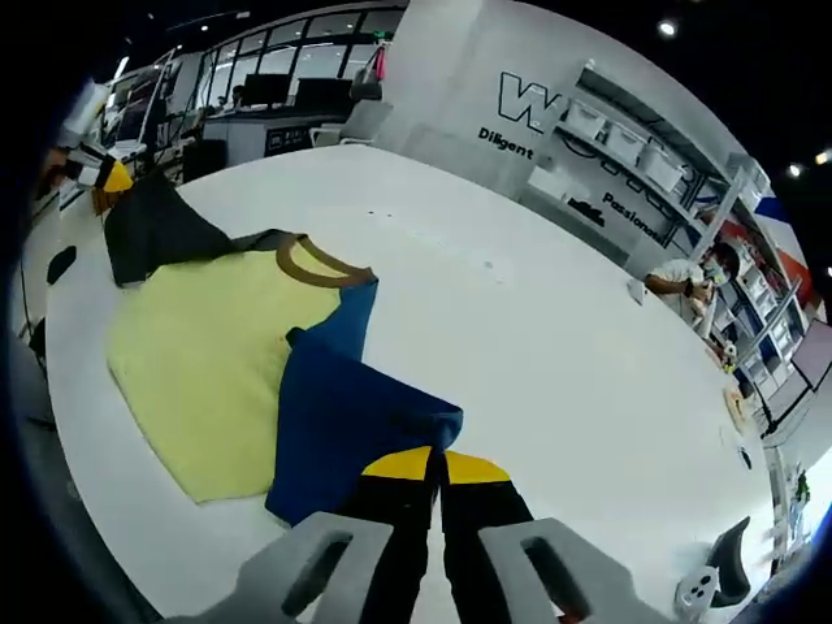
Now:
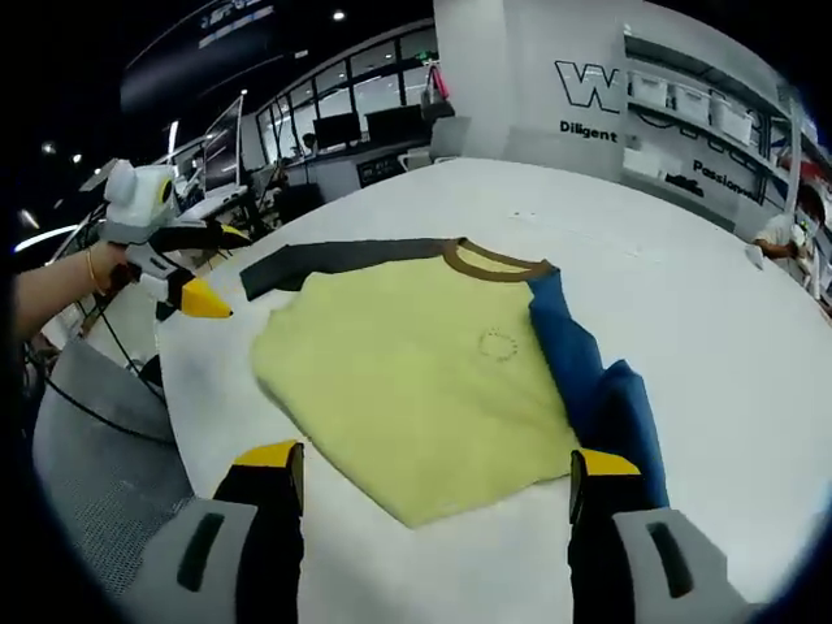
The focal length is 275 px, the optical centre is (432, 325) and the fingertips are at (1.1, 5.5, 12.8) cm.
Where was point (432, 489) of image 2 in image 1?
[210, 474]
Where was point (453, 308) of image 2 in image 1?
[263, 308]
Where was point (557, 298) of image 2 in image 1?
[362, 308]
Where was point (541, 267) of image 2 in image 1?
[362, 274]
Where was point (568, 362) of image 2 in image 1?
[340, 376]
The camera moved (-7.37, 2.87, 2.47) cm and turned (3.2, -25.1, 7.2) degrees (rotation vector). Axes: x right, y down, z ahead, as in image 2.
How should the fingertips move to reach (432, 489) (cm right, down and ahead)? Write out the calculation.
Match in image 1: (210, 474)
Lens distortion: too large to triangulate
Depth by eye: about 14.2 cm
Right of the camera: about 0.0 cm
Down from the camera: about 9.7 cm
From the fingertips = (right, down, depth) - fingertips = (0.0, 9.7, 14.2) - (1.1, 5.5, 12.8) = (-1.1, 4.2, 1.4) cm
Is that point where the fingertips would close? no
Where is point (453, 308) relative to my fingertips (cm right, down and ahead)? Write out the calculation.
Match in image 1: (263, 308)
Lens distortion: too large to triangulate
Depth by eye: about 26.8 cm
Right of the camera = (x - centre x) * depth / focal length = (453 - 432) * 26.8 / 275 = 2.0 cm
Down from the camera = (y - centre y) * depth / focal length = (308 - 325) * 26.8 / 275 = -1.7 cm
From the fingertips = (right, down, depth) - fingertips = (2.0, -1.7, 26.8) - (1.1, 5.5, 12.8) = (0.9, -7.2, 14.0) cm
Is that point where the fingertips would close? no
